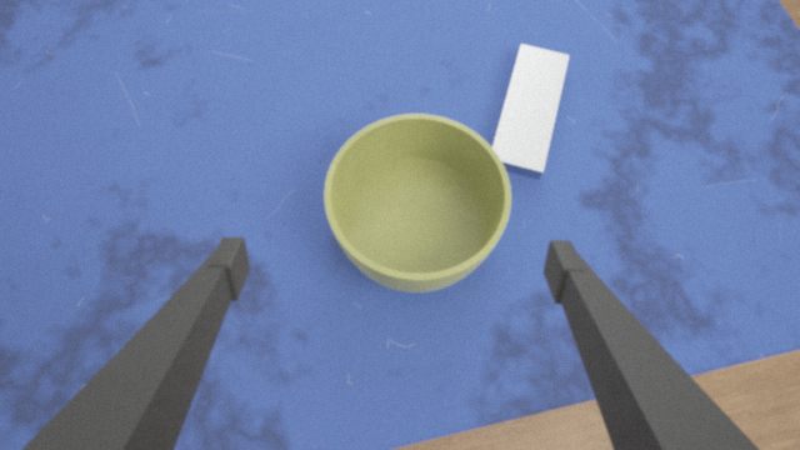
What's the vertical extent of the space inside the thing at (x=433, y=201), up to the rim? 3.7 centimeters
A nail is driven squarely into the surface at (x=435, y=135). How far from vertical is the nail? 85 degrees
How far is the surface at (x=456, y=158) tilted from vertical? 10 degrees
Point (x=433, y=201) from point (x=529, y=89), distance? 10.8 centimeters
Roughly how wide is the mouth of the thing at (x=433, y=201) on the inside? 9.6 centimeters
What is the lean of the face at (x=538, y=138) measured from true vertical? 90 degrees
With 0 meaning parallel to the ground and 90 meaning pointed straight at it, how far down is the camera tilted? 66 degrees
